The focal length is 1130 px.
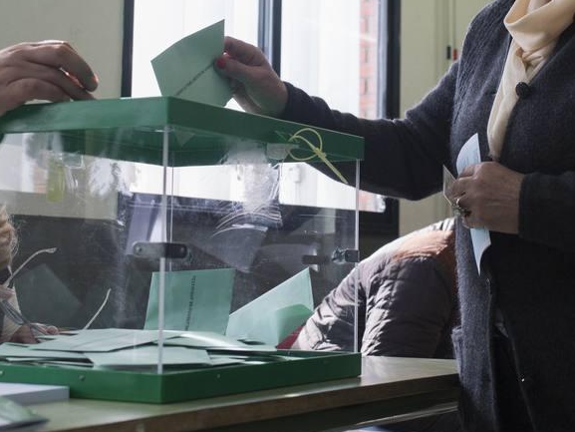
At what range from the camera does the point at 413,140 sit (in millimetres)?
1626

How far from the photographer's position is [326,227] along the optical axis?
148 cm

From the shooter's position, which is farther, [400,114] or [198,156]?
[400,114]

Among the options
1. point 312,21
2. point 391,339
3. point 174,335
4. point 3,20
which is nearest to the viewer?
point 174,335

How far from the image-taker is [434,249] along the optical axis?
281cm

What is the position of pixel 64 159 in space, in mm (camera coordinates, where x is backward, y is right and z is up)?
(-1270, -245, 64)

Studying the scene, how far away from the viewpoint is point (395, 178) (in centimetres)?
160

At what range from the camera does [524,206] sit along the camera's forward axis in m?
1.22

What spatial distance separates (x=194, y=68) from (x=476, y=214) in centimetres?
38

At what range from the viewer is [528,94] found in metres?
1.33

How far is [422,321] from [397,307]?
0.07 metres

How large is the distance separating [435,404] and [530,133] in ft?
1.24

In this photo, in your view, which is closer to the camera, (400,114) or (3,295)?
(3,295)

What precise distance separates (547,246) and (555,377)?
0.48 feet

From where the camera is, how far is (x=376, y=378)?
1.38 meters

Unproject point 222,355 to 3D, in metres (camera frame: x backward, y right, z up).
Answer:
(-1.23, -0.07, -0.15)

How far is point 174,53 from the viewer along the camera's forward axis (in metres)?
1.32

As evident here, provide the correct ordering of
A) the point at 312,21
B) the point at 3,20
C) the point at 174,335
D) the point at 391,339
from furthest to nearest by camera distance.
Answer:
the point at 312,21 → the point at 3,20 → the point at 391,339 → the point at 174,335

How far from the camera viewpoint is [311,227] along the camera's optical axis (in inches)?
57.2

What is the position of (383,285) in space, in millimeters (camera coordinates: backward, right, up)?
(-2835, 240, -174)

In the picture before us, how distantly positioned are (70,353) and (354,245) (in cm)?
48

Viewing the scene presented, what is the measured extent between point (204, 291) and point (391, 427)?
1.04 metres
